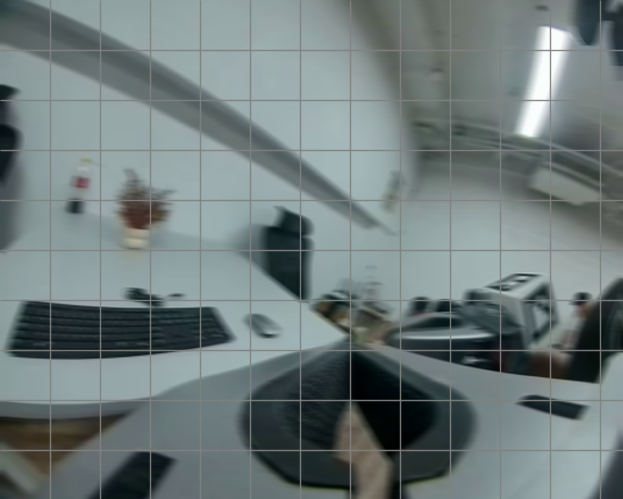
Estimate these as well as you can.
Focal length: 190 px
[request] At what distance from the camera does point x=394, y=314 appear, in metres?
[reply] 2.63 meters
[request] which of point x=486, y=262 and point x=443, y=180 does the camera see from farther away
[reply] point x=443, y=180
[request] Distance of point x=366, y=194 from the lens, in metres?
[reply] 1.95 meters
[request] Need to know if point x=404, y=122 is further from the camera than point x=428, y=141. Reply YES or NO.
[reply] NO
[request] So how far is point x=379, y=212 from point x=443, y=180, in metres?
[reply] 1.46 meters
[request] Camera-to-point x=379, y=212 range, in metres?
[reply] 2.28 meters
